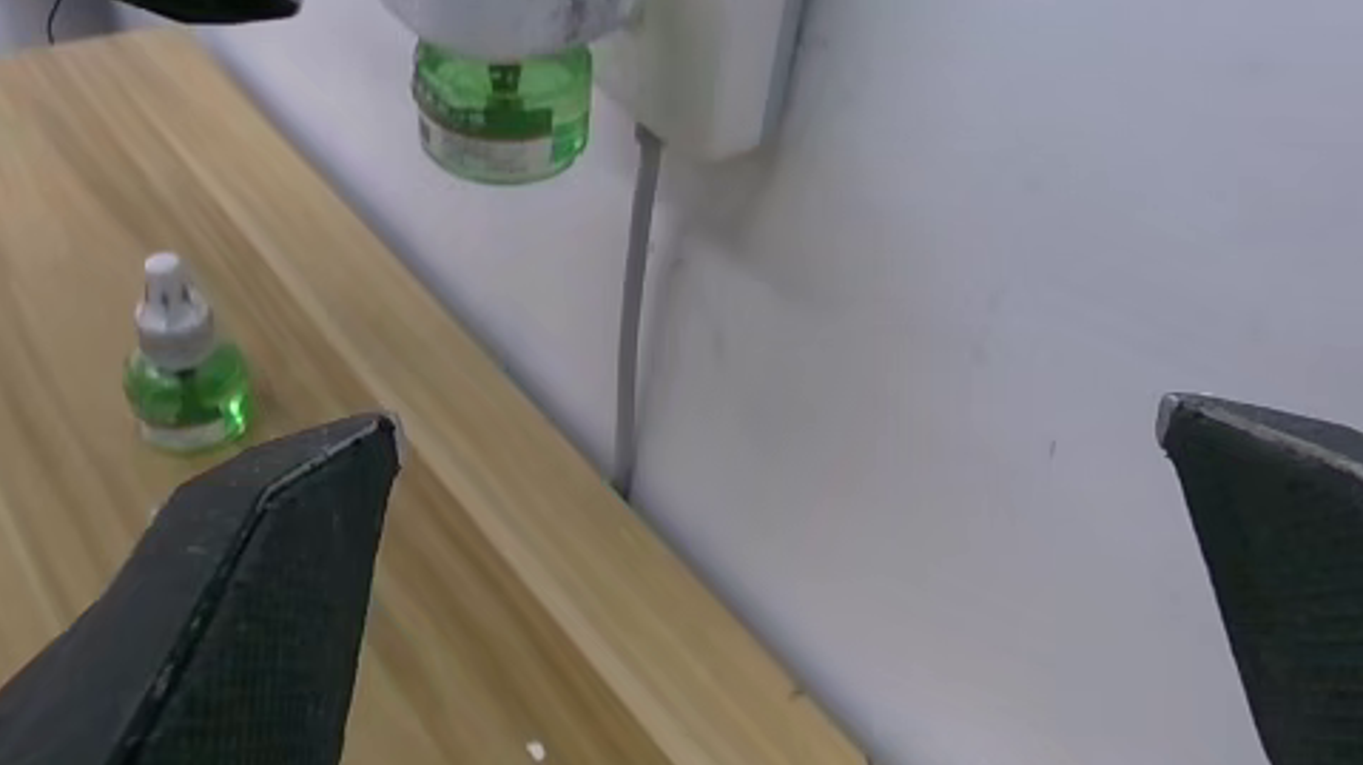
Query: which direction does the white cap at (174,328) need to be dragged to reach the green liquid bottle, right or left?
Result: right
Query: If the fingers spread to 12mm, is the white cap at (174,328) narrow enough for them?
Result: no
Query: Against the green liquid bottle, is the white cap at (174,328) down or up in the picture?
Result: down
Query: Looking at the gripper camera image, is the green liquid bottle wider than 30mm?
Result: yes
